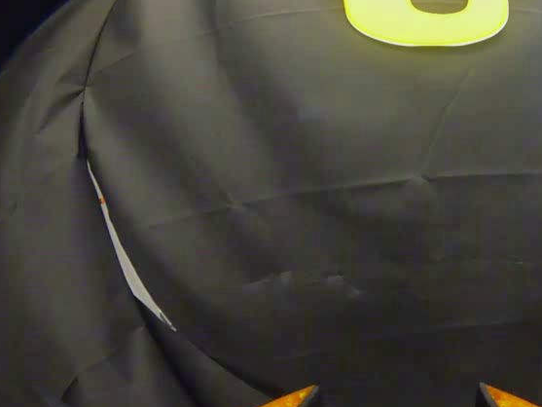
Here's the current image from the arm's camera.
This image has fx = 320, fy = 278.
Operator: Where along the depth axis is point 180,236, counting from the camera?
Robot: 61.1 cm
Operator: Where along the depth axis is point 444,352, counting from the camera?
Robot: 57.8 cm
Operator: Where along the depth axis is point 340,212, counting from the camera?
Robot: 56.6 cm
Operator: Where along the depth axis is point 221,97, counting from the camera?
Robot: 53.9 cm
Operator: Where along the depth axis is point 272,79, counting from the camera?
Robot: 52.2 cm
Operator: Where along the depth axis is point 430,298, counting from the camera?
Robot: 55.2 cm
